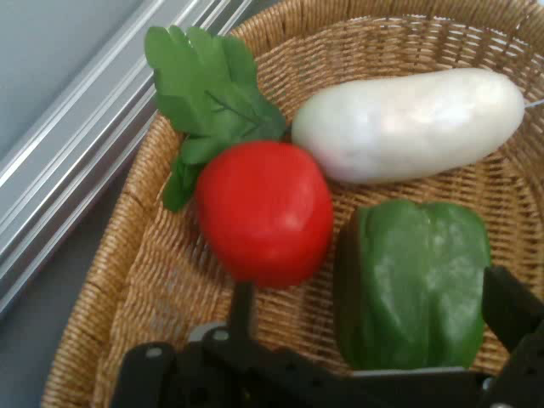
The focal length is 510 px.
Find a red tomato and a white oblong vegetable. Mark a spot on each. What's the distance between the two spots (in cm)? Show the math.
Red tomato: at (265, 204), depth ≈ 23.9 cm
White oblong vegetable: at (422, 125), depth ≈ 26.3 cm
Gap across the image ≈ 8.9 cm
Depth gap = 26.3 − 23.9 = 2.4 cm
Distance = √(gap across the image² + depth gap²) = √(8.9² + 2.4²) = 9.2 cm
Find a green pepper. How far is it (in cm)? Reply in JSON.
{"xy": [410, 259], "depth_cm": 21.8}
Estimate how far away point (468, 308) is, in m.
0.21
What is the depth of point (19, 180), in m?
0.32
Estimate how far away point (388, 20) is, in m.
0.31
